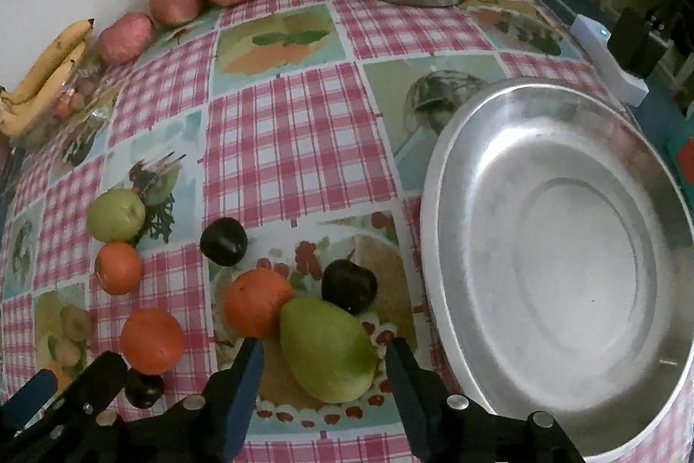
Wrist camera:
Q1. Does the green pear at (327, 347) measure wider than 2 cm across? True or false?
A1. True

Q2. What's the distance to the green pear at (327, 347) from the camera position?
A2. About 11.9 cm

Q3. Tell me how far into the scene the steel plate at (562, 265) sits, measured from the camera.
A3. About 13.8 cm

